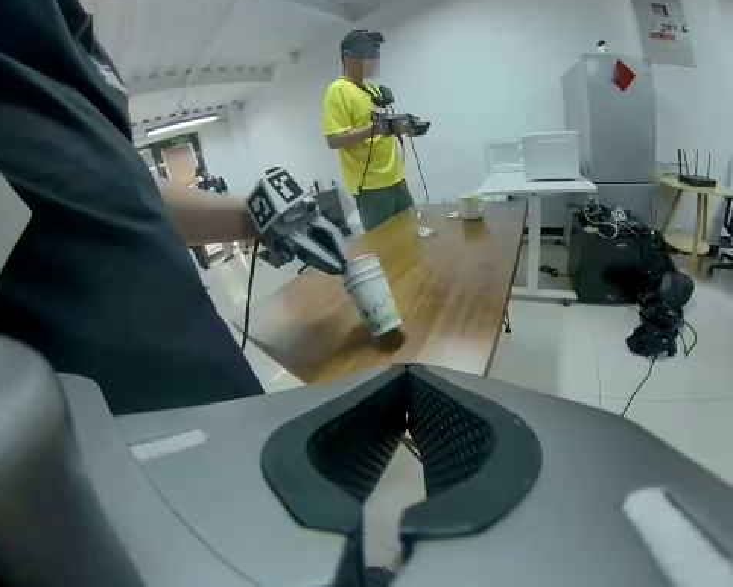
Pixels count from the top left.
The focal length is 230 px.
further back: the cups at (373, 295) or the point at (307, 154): The point at (307, 154)
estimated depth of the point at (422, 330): 0.384 m
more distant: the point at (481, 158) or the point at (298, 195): The point at (481, 158)
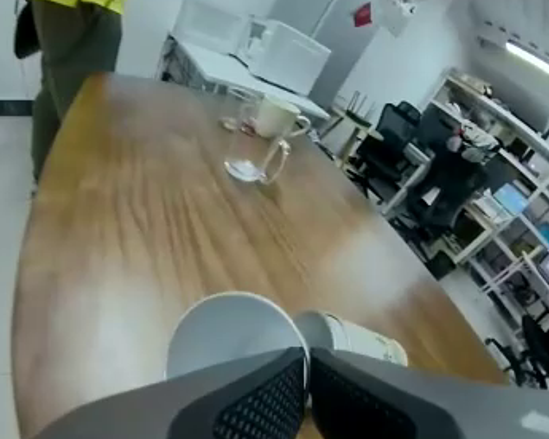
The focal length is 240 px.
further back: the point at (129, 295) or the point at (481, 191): The point at (481, 191)
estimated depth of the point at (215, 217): 0.290 m
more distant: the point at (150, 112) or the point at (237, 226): The point at (150, 112)
